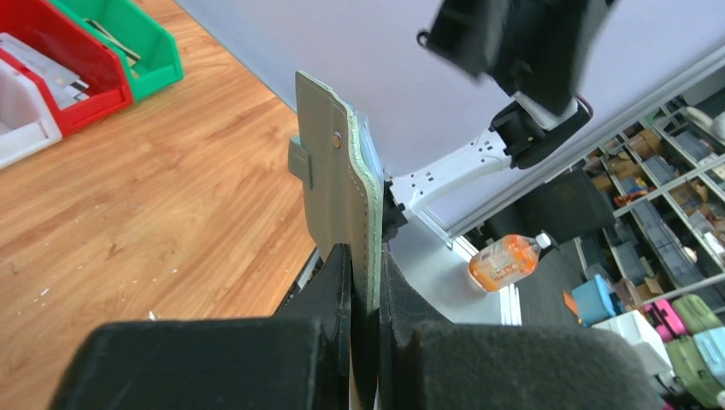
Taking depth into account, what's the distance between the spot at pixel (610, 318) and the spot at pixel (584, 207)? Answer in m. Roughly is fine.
Close to 1.55 m.
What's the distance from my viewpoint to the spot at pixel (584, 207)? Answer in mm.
I'd estimate 2487 mm.
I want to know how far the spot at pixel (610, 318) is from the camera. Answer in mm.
Looks like 3366 mm.
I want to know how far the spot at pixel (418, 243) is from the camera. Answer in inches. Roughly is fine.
The camera is 35 in from the spot at pixel (418, 243).
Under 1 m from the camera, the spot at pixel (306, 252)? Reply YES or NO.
YES
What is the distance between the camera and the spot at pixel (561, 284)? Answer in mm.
3773 mm, roughly.
